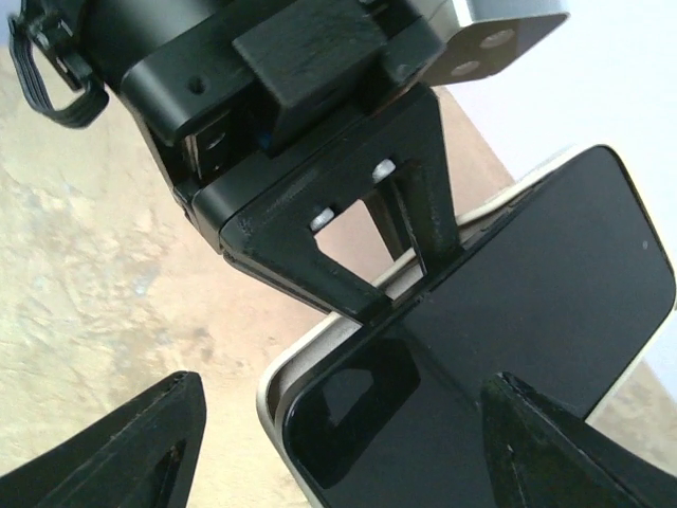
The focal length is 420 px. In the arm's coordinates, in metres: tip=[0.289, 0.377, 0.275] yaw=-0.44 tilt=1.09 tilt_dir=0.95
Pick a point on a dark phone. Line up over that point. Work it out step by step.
Dark phone: at (555, 295)
Spot straight below the gripper: (340, 396)
Offset right in the picture: about 0.066 m
Offset up in the picture: about 0.034 m
Picture right, in the arm's axes = (cos(yaw), sin(yaw)) = (cos(-0.44), sin(-0.44)) = (0.905, -0.426)
Picture up, in the arm's axes = (-sin(yaw), cos(yaw)) = (0.426, 0.905)
Move = offset right * picture right + offset up * picture up = 0.066 * (0.905, -0.426) + 0.034 * (0.426, 0.905) = (0.074, 0.003) m
Target = tip + move = (0.289, 0.377) + (0.074, 0.003) = (0.363, 0.380) m
Length of the move = sqrt(0.074^2 + 0.003^2) = 0.074 m
Already lined up (within 0.02 m)? 0.074 >= 0.02, so no
